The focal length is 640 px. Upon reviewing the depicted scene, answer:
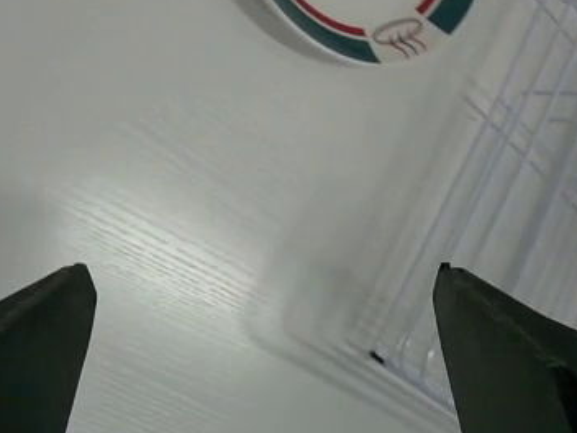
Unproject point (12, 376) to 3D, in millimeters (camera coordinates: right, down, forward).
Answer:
(-46, 27, 107)

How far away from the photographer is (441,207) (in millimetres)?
445

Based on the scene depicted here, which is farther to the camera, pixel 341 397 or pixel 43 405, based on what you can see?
pixel 341 397

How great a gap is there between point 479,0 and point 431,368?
263 mm

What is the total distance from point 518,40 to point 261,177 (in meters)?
0.245

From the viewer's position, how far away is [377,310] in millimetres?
419

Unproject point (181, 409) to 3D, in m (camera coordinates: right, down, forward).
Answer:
(-0.059, 0.105, 0.352)

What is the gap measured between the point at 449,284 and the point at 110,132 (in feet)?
0.764

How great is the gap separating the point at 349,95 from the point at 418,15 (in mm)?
72

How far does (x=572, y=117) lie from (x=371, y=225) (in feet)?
0.714

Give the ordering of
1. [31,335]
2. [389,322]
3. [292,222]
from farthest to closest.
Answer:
[389,322]
[292,222]
[31,335]

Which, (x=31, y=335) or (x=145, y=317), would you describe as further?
(x=145, y=317)

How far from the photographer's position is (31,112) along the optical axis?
30.8cm

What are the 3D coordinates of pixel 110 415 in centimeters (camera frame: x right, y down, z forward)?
(-9.2, 10.3, 33.3)

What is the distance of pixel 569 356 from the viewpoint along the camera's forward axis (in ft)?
0.294

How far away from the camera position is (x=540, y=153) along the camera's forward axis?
495mm

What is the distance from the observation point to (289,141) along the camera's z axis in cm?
38.1

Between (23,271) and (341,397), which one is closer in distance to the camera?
(23,271)

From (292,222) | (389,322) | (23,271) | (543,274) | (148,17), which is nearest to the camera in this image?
(23,271)

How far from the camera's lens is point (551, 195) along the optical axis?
1.644ft

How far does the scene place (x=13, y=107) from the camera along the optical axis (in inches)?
11.99

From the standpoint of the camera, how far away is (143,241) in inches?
13.28
